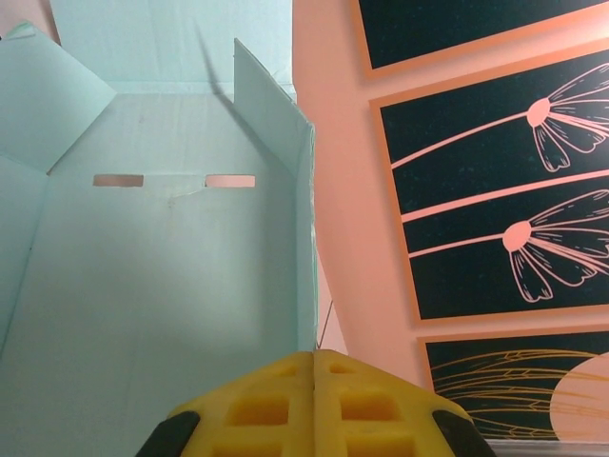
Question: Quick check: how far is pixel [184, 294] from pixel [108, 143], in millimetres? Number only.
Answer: 76

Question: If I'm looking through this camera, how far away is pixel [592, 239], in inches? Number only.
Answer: 17.7

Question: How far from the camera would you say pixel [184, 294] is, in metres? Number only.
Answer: 0.137

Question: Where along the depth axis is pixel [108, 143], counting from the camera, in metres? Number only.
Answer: 0.160

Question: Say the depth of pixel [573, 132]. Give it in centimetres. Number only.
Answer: 40.7

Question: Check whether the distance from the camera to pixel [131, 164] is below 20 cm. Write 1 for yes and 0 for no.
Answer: 1

